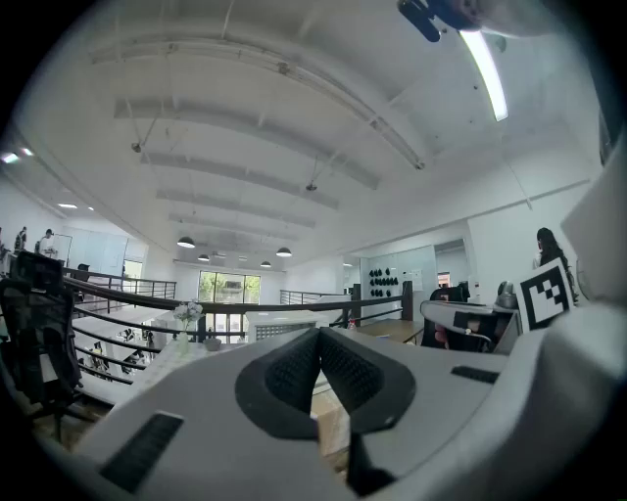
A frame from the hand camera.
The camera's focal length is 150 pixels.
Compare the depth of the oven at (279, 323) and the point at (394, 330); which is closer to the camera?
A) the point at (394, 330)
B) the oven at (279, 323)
B) the oven at (279, 323)

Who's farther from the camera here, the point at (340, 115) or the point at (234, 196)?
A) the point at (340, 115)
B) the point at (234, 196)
B) the point at (234, 196)

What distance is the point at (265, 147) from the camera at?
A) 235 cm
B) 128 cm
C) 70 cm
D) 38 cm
A) 235 cm

